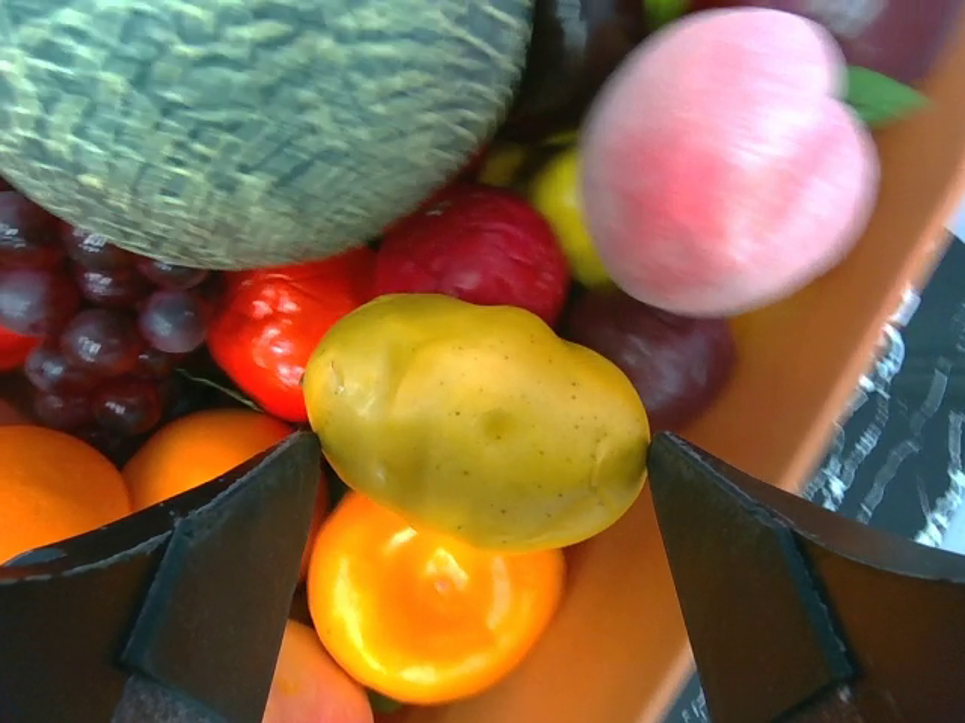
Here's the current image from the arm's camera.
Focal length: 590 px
**The orange near x=427, y=616: which way does the peach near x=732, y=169 have to move to get there, right or left?**
Left

**Is a 4.1 cm forward movement of the gripper going to overshoot the peach with the fingertips?**
Yes

**The orange near x=427, y=616 is fixed in place. Closer to the camera or farther from it: which way does the peach have to go to reach it?**
Farther

**To reach the orange near x=427, y=616, which vertical direction in the picture must the peach travel?**
Down

